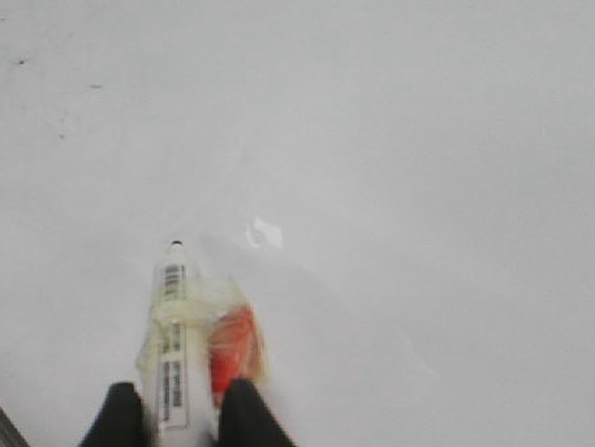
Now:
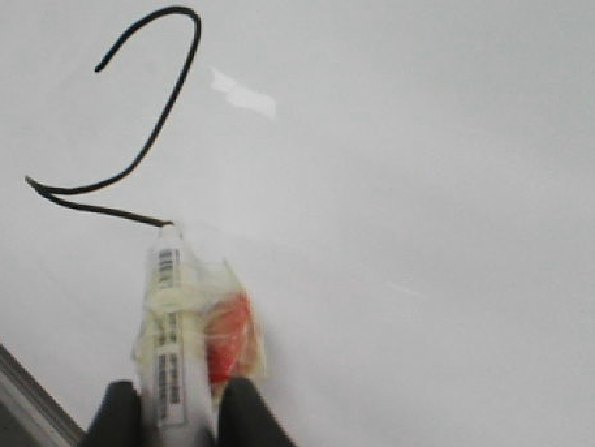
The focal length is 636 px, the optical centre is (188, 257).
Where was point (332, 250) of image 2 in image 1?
out of view
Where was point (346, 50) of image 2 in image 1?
[461, 252]
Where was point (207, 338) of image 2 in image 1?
moved
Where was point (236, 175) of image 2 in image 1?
[337, 354]
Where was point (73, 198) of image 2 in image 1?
hidden
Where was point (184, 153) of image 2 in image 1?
[283, 324]
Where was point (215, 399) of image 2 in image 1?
moved
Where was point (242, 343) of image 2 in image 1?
moved
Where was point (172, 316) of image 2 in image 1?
moved
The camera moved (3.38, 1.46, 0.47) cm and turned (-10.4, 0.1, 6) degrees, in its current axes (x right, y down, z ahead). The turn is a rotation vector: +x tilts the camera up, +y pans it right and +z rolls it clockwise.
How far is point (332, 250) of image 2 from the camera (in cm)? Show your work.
In image 1: out of view, so can't triangulate
Depth ≈ 19.0 cm
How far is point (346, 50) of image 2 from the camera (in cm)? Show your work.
In image 1: (461, 252)
Lens distortion: small
Without the rotation = (461, 252) rotated by (10.4, -0.1, -6) degrees = (458, 106)
Shift in x = 458 - 346 = 112 px
Pixels from centre = 458 - 188 = 270 px
Depth = (focal length · move right - pixels from centre · move ahead) / shift = (636 · 3.38 - 270 · 0.47) / 112 = (2149.68 - 126.9) / 112 = 2022.78 / 112 = 18.1 cm
